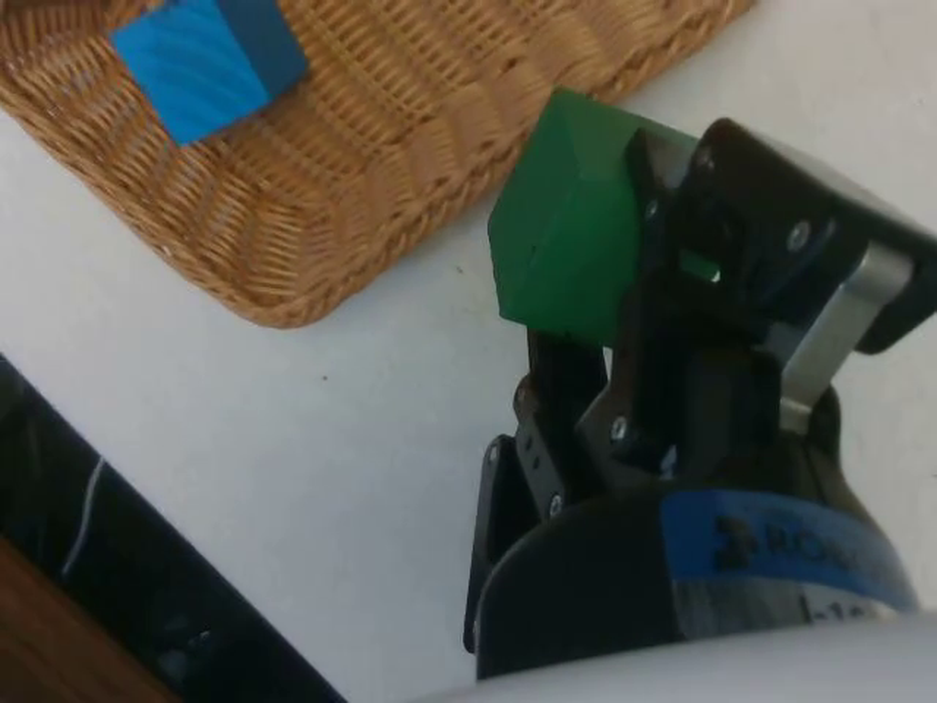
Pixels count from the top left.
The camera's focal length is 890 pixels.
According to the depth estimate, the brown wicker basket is 40.7 centimetres from the camera.
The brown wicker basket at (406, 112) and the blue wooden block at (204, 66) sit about 9.2 centimetres from each other.
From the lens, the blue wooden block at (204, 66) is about 35.4 centimetres away.
